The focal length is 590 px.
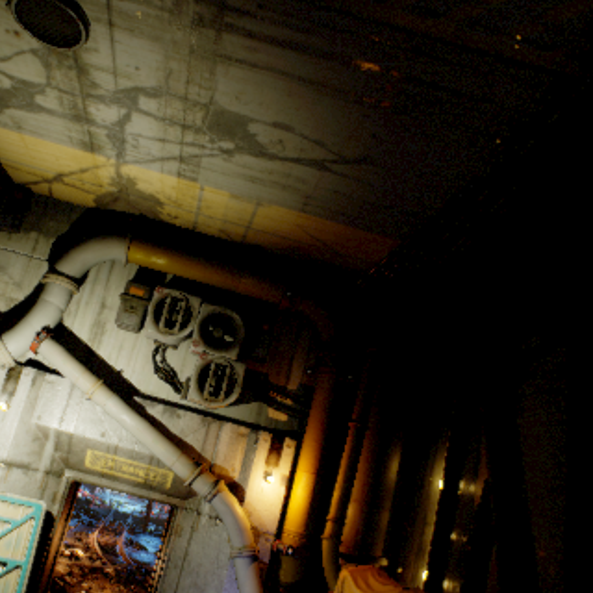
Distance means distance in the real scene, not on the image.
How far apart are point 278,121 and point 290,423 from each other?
537 cm

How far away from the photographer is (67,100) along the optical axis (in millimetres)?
7354

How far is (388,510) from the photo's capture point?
9514 millimetres

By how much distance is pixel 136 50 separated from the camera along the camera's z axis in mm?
6264

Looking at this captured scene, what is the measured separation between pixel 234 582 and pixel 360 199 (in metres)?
6.11

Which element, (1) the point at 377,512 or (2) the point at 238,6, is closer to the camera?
(2) the point at 238,6

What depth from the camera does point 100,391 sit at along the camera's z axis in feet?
29.9

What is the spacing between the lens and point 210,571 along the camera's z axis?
9138mm

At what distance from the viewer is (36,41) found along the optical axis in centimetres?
638

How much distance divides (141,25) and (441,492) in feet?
23.8

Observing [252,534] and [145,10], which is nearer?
[145,10]

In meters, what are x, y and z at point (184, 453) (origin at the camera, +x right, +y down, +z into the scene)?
(-1.81, 2.52, 9.20)

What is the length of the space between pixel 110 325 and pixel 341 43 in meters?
6.29

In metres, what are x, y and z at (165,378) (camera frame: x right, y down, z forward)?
(-2.29, 1.44, 10.02)

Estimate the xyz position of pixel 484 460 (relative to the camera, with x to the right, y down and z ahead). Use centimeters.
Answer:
(255, 230, 861)

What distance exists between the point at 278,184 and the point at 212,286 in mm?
2946

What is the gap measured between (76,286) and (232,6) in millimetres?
5606

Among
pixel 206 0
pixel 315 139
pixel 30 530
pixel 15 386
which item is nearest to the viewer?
pixel 206 0

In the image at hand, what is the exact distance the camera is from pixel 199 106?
6.99 meters

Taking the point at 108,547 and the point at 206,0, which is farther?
the point at 108,547

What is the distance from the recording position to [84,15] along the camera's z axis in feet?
19.2

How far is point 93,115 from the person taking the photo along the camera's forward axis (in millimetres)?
7571

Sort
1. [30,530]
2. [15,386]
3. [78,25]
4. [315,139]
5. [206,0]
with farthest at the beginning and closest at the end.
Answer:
1. [15,386]
2. [30,530]
3. [315,139]
4. [78,25]
5. [206,0]
